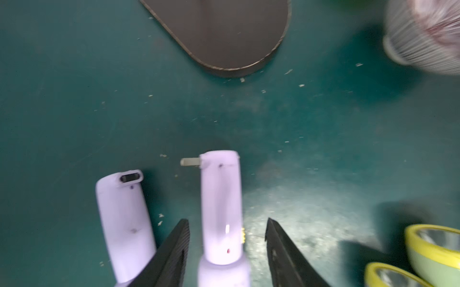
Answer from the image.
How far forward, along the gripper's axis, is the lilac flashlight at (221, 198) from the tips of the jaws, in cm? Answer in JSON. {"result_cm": 4}
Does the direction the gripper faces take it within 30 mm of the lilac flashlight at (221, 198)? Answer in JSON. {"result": true}
